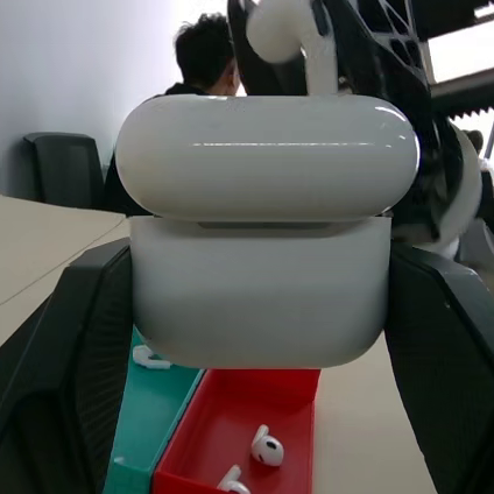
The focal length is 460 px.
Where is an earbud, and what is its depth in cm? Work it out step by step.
Position in the image: (268, 451)
Edge pixels: (254, 440), (283, 452)
Apparent size = √((283 - 254)² + (452 - 440)²) = 31 px
Actual size ≈ 1.9 cm
Depth = focal length · actual size / apparent size = 460 · 1.9 / 31 = 28.2 cm
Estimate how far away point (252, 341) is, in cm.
8.8
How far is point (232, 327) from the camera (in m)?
0.087
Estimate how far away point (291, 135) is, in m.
0.077
